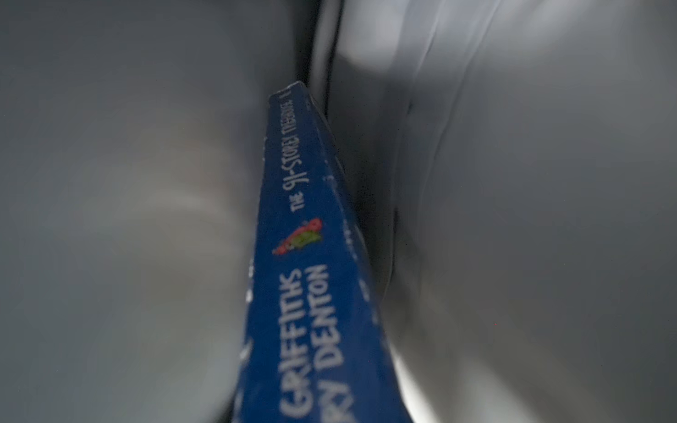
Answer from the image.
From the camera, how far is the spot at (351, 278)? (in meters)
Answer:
It's about 0.08 m away.
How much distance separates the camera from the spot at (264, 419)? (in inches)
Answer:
Depth: 2 in.
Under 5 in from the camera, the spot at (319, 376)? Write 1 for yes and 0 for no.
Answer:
1
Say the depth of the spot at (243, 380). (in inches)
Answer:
Depth: 3 in.
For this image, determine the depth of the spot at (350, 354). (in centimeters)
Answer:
The depth is 6 cm.
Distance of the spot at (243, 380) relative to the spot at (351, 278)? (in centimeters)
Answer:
They're about 3 cm apart.
